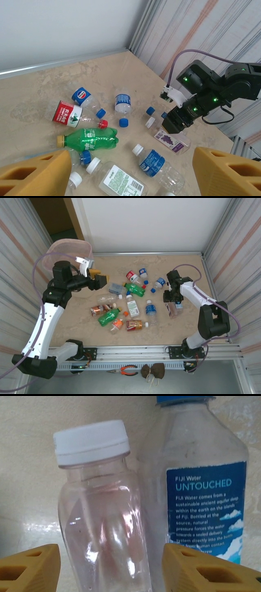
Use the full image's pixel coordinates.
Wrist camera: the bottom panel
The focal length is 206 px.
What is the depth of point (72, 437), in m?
0.097
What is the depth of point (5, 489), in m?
0.157
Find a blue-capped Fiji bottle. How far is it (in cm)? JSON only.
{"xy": [200, 475], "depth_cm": 9.3}
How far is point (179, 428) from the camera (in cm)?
10.2
